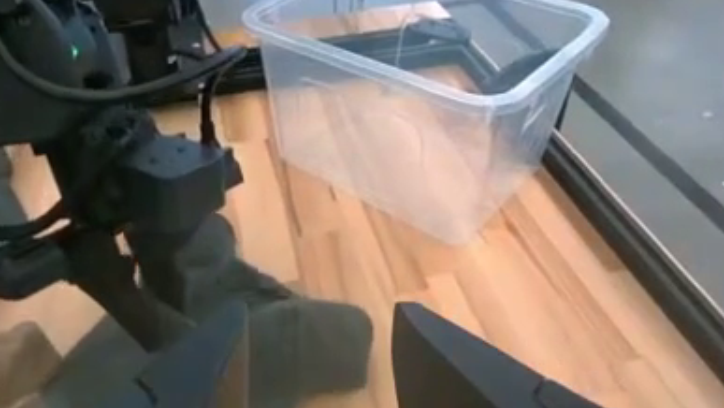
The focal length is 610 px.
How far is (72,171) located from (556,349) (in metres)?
0.34

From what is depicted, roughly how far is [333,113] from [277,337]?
199 mm

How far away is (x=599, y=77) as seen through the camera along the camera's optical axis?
2507 millimetres

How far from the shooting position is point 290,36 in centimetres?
47.9

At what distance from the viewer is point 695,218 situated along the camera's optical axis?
6.164 ft

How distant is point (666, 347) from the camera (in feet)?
1.48

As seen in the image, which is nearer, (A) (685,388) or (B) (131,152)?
(B) (131,152)

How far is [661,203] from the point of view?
6.328 feet

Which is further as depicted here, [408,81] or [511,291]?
[511,291]

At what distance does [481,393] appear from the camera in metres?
0.07

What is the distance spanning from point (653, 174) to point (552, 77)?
176.2cm

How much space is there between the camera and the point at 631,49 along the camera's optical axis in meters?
2.68

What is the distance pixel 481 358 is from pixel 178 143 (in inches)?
10.64

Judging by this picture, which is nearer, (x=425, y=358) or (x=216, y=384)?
(x=216, y=384)

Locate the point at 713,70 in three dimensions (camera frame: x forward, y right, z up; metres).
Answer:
(2.546, 1.319, 0.505)

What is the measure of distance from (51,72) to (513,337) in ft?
1.15

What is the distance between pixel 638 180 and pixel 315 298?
1773 millimetres

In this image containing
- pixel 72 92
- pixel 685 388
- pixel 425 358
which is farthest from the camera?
pixel 685 388

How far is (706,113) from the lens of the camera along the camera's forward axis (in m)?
2.31

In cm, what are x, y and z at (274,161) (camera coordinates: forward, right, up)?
(60.8, -9.0, 4.2)

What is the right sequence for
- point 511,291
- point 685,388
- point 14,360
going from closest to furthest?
point 14,360 < point 685,388 < point 511,291

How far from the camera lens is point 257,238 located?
521mm

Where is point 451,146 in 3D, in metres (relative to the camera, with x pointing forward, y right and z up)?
(0.453, 0.062, 0.040)
